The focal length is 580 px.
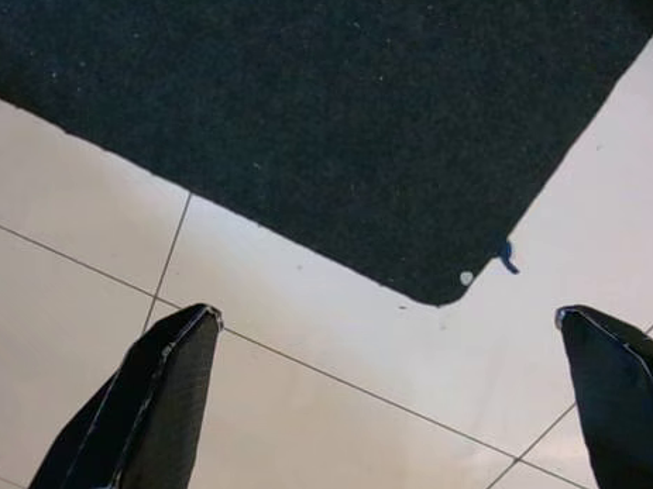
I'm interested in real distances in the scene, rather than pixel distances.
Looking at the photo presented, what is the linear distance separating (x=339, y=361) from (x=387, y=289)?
0.445 feet

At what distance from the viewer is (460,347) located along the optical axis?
29.27 inches

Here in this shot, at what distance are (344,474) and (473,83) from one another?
60.4cm

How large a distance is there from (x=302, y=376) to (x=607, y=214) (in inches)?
17.61

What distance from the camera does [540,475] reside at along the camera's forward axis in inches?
32.40

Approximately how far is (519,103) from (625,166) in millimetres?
133

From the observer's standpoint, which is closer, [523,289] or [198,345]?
[198,345]

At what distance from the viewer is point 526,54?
55.6 centimetres

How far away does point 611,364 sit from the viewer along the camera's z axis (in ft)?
0.300

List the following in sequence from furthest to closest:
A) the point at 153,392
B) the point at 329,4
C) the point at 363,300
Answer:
the point at 363,300 → the point at 329,4 → the point at 153,392

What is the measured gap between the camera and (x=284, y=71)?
0.606 metres

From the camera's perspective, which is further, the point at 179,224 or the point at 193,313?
the point at 179,224

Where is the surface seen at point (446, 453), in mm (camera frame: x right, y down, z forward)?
(175, 306, 824)

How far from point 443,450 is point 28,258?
654 millimetres

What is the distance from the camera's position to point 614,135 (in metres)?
0.577

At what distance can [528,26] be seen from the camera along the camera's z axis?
1.783 feet

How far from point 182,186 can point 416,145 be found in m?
0.288

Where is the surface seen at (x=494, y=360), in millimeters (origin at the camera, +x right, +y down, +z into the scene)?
(221, 154, 745)

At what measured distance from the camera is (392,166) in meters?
0.638

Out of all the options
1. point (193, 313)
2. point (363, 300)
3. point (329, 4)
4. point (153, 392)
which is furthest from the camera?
point (363, 300)

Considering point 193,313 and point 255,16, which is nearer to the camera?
point 193,313

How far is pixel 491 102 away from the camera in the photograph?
585mm

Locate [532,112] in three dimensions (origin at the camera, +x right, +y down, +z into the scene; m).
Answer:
(0.212, -0.136, 0.583)
